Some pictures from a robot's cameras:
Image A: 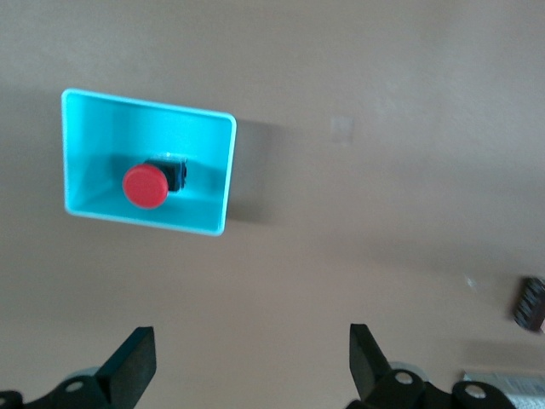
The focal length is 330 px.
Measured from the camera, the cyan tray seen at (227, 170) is two hundred eighty-six millimetres away.
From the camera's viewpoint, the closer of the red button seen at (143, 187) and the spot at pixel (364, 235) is the red button seen at (143, 187).
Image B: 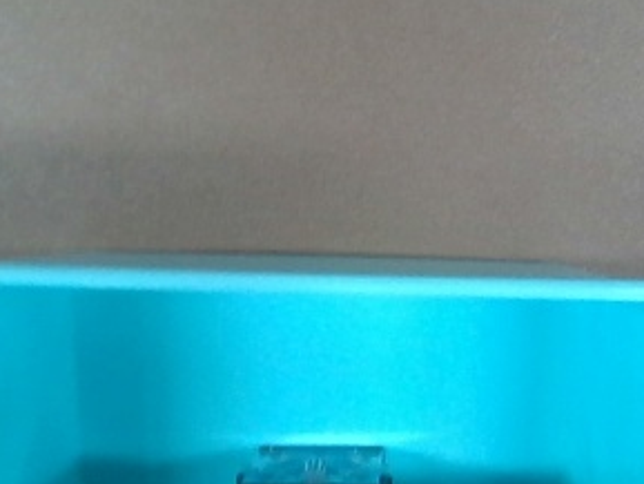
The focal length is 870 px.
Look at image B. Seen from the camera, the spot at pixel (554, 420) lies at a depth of two hundred fourteen millimetres.
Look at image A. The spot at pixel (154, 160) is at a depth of three hundred nineteen millimetres.
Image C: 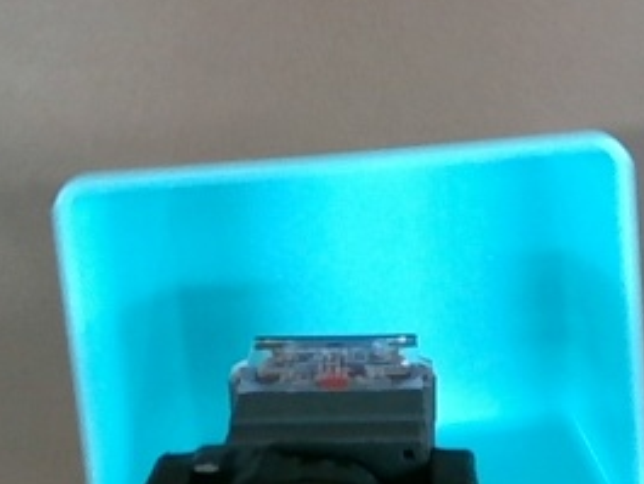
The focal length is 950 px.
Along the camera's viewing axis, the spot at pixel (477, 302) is three hundred six millimetres out.
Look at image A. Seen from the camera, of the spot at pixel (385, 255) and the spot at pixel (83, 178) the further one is the spot at pixel (385, 255).
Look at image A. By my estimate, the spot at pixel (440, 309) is four hundred eleven millimetres from the camera.
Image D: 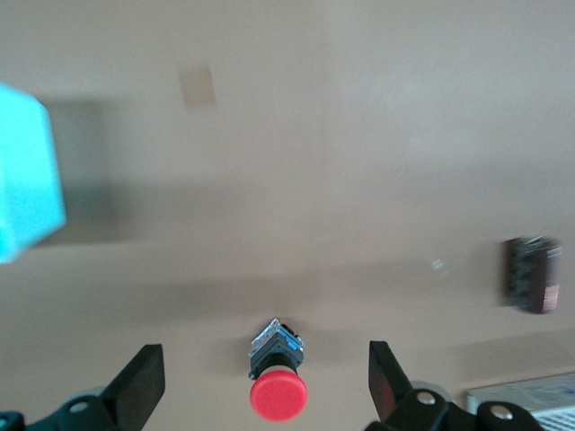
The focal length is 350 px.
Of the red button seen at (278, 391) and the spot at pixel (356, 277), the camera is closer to the red button seen at (278, 391).
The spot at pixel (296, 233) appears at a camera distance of two hundred eighty millimetres.
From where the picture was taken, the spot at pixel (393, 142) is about two hundred seventy-two millimetres away.
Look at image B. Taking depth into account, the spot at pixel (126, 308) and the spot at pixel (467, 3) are one hundred twelve millimetres apart.
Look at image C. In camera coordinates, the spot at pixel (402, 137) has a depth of two hundred ninety-eight millimetres.
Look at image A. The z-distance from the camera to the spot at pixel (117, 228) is three hundred seventy-seven millimetres.
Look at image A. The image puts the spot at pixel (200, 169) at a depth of three hundred fifty-seven millimetres.
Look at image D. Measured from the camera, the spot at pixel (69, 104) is two hundred forty-seven millimetres away.
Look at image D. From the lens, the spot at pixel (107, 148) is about two hundred fifty-five millimetres away.
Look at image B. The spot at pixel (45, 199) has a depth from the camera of two hundred twenty-two millimetres.
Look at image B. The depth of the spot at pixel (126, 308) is two hundred twenty-two millimetres.
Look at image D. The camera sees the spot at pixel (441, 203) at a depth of two hundred eighty-six millimetres.
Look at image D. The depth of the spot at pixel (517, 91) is two hundred seventy-two millimetres.
